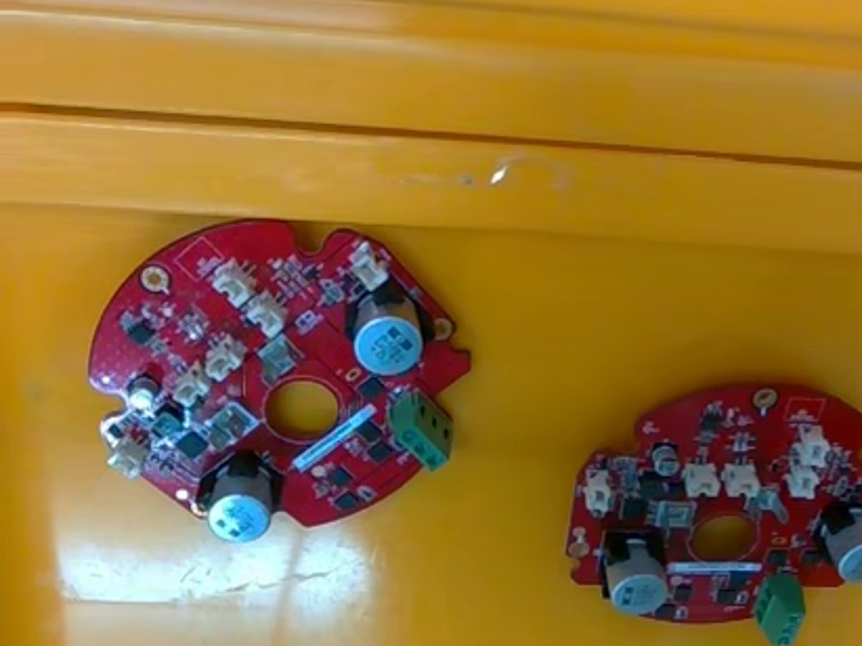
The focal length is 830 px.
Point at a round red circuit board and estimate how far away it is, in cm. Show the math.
Location: (273, 313)
Edge pixels: (93, 350), (441, 390)
Size in pixels = sqrt((441 - 93)**2 + (390 - 350)**2) = 350 px
Real size ~ 8.7 cm
Depth = focal length * real size / size in pixels = 830 * 8.7 / 350 = 20.6 cm
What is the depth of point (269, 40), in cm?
12.8
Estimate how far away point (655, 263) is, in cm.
21.2
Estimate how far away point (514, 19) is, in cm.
18.4
